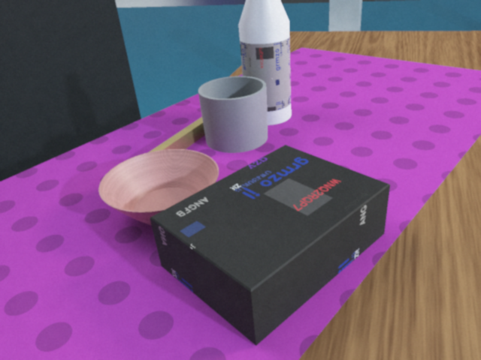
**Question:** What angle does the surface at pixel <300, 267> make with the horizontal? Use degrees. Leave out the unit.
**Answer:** 90

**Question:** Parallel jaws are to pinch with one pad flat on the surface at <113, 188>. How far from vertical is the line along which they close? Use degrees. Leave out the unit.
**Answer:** 54

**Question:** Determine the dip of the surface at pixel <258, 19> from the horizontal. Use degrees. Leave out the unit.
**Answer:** 67

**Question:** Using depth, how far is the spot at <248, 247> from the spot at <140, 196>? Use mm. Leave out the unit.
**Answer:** 143

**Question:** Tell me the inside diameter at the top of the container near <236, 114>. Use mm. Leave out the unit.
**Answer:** 58

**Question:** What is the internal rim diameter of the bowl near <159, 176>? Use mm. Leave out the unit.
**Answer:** 85

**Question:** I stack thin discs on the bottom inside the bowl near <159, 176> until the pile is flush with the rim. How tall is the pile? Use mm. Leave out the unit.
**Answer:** 25

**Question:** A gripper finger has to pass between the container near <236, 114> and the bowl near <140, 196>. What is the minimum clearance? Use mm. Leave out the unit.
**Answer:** 52

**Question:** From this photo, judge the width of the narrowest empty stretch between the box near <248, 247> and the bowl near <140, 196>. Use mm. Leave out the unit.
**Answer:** 8

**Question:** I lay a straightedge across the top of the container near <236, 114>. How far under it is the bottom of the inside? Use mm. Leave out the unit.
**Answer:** 45

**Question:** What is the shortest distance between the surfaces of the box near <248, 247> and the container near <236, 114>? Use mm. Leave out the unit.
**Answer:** 74

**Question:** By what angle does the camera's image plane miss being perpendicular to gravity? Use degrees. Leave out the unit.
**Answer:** 58

